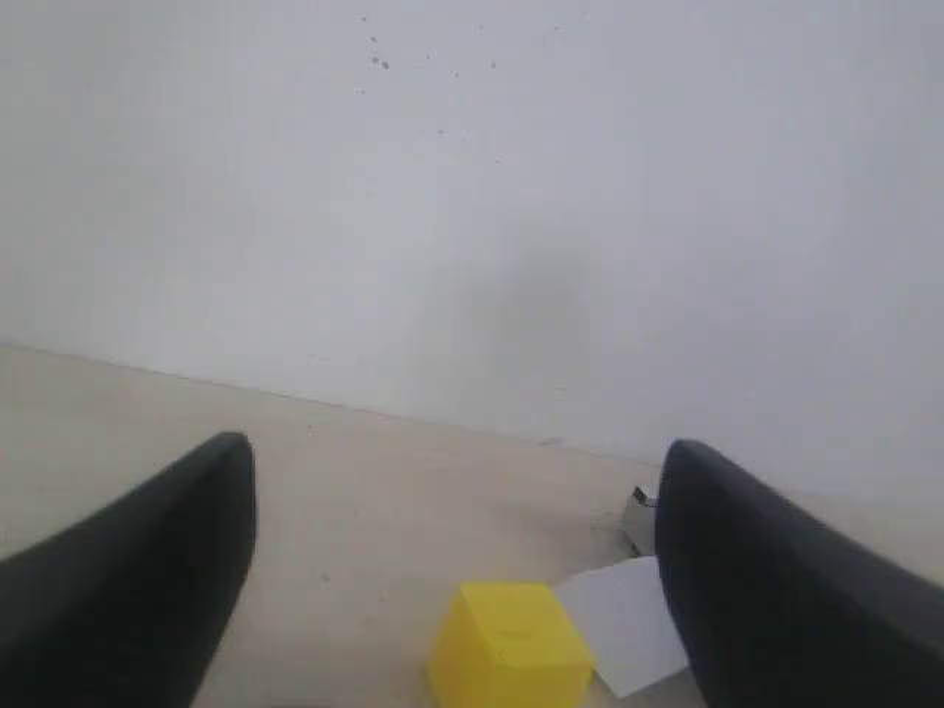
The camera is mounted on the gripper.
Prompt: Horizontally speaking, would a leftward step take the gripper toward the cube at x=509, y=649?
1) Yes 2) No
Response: 2

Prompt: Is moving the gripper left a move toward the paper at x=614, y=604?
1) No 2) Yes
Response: 1

